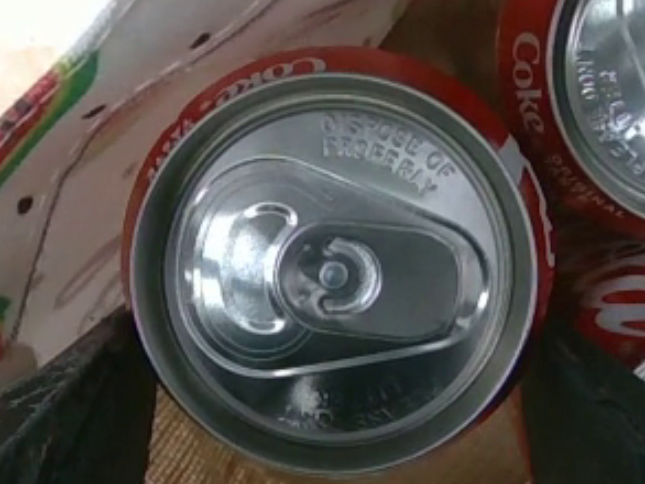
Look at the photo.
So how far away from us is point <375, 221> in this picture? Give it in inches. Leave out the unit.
5
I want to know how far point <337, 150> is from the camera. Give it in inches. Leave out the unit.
5
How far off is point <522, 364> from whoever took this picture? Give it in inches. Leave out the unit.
5
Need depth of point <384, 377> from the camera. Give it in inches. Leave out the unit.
5
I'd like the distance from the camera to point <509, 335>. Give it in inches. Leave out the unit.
5
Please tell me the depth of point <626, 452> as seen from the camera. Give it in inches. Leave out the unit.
4
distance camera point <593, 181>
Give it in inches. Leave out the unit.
5
